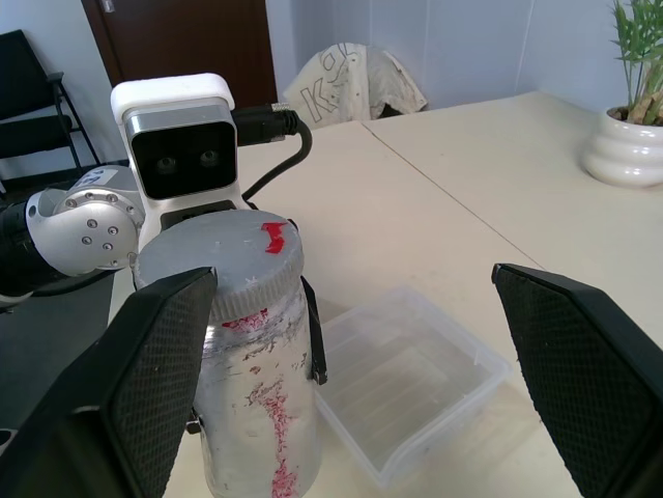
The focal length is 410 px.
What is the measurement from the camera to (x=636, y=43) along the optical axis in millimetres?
467

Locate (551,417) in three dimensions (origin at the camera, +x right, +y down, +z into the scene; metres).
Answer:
(0.044, 0.033, 0.080)

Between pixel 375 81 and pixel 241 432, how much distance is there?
51.39 inches

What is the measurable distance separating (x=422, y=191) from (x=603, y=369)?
47.7cm

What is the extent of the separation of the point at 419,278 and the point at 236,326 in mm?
294

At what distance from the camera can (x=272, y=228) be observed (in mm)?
131

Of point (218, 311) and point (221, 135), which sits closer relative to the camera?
point (218, 311)

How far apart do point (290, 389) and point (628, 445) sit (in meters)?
0.093

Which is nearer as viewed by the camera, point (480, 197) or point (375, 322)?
point (375, 322)

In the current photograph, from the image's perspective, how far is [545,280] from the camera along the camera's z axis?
83mm

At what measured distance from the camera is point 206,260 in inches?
4.65

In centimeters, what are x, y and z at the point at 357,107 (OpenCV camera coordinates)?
(10.2, -44.6, 131.1)

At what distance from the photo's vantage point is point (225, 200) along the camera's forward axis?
0.200m

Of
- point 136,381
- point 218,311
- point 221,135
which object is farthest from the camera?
point 221,135

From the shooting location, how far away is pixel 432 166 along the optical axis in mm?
581

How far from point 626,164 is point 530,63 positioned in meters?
0.436

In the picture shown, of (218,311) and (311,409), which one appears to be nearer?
(218,311)

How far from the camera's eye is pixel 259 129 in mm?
193

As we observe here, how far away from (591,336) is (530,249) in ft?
1.258

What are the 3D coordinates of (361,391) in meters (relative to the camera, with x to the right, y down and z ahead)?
(0.025, 0.102, 0.290)

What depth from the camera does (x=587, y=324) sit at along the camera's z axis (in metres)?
0.068

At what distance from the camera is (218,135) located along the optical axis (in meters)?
0.166

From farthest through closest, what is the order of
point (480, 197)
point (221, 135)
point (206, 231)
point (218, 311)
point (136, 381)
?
point (480, 197), point (221, 135), point (206, 231), point (218, 311), point (136, 381)
